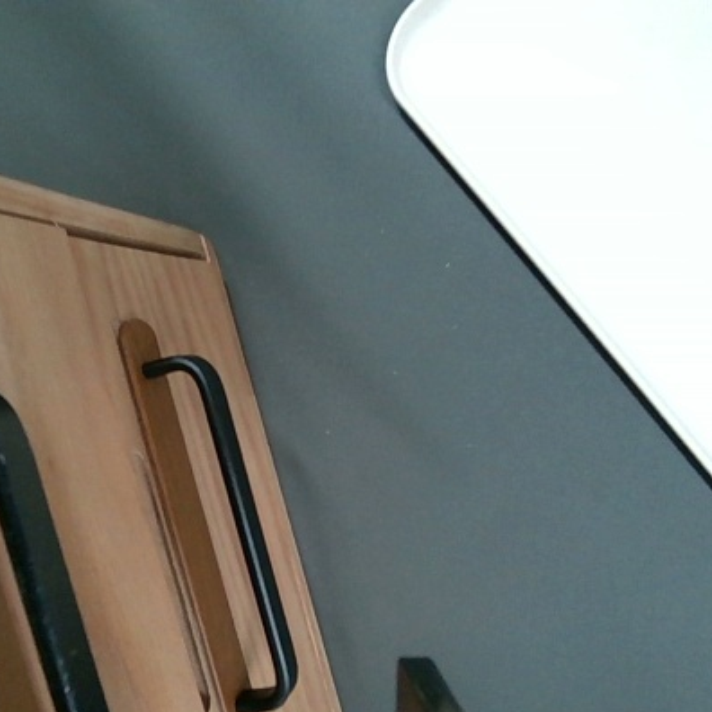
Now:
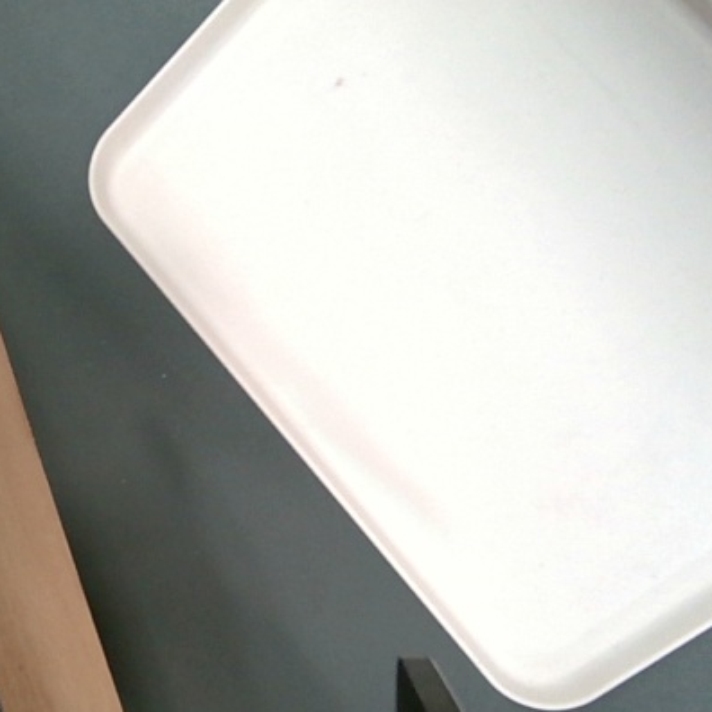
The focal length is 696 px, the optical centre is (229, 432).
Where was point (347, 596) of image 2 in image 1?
[635, 492]
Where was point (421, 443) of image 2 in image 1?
out of view
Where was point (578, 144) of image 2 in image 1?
out of view
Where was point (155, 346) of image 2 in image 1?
[443, 231]
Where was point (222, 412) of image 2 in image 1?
[511, 300]
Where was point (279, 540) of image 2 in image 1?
[563, 433]
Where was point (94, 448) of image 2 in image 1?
[366, 337]
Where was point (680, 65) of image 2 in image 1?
out of view
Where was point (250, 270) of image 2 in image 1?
[560, 149]
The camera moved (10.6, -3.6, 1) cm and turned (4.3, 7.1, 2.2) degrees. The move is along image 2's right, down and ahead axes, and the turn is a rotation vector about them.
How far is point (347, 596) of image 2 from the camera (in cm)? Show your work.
In image 1: (635, 492)
Lens distortion: small
With the camera's turn undone = (635, 492) rotated by (-4.3, -7.1, -2.2) degrees = (532, 527)
Shift in x = 532 - 347 = 185 px
Pixels from centre = 532 - 229 = 303 px
Depth = (focal length * move right - pixels from centre * move ahead) / shift = (696 * 10.6 - 303 * 1) / 185 = (7377.6 - 303) / 185 = 7074.6 / 185 = 38.2 cm
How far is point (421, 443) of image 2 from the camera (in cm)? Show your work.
In image 1: out of view, so can't triangulate
Depth by eye ~ 35.4 cm
